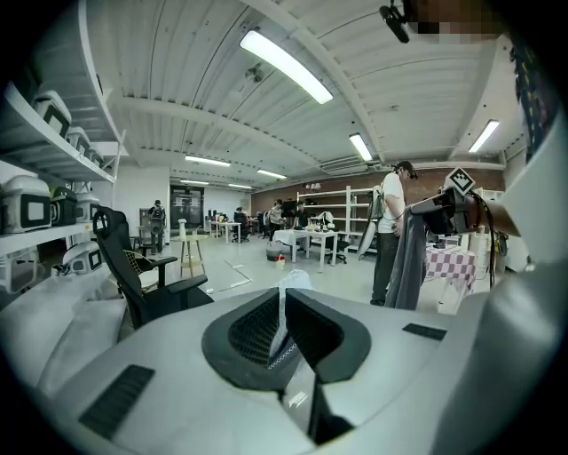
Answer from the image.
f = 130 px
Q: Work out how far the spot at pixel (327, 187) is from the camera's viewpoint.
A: The spot at pixel (327, 187) sits about 5047 millimeters away.
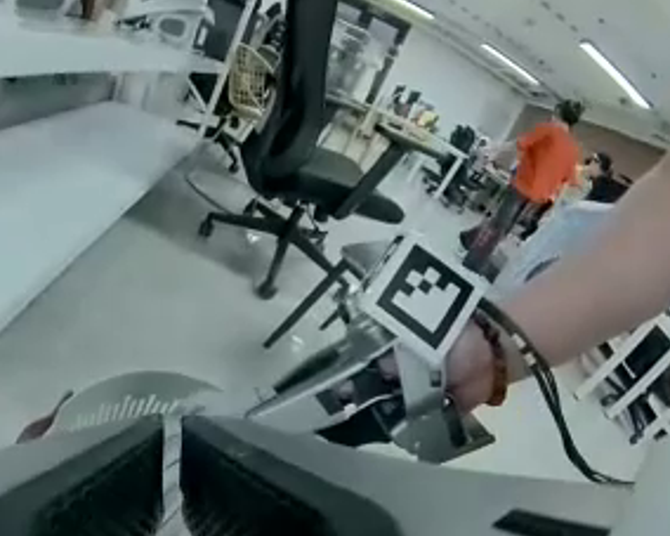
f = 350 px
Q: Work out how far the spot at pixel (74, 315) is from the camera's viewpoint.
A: The spot at pixel (74, 315) sits about 764 millimeters away.
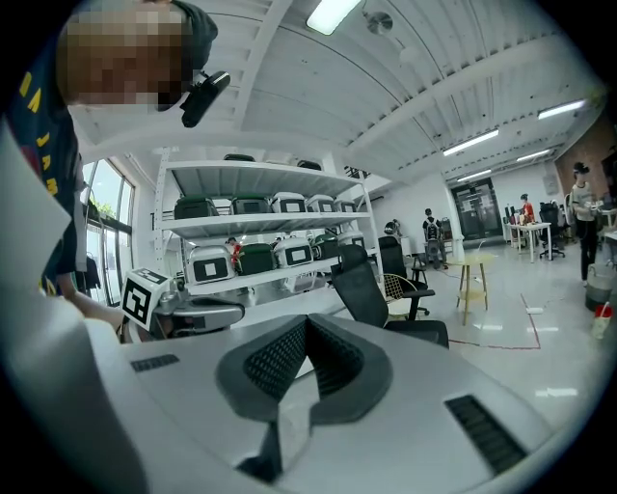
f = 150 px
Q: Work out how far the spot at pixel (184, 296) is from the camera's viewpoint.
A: The spot at pixel (184, 296) sits about 192 millimeters away.
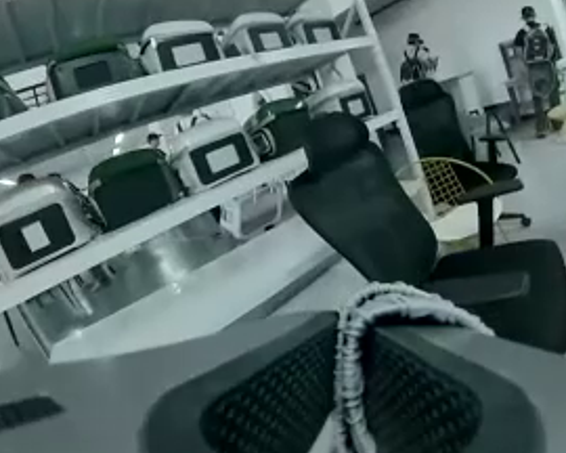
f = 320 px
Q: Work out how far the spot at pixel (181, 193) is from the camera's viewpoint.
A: The spot at pixel (181, 193) sits about 1265 millimeters away.
